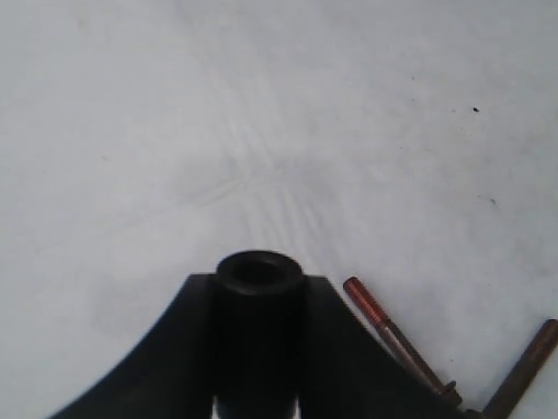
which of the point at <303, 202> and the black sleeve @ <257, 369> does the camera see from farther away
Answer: The point at <303, 202>.
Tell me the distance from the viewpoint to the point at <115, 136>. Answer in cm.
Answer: 32.2 cm.
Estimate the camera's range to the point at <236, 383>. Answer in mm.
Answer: 113 mm.
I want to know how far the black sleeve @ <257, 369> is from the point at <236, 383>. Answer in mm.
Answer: 6 mm.
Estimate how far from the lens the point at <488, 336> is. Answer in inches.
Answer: 11.1 in.
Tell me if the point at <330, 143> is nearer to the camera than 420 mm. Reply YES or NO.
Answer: YES.
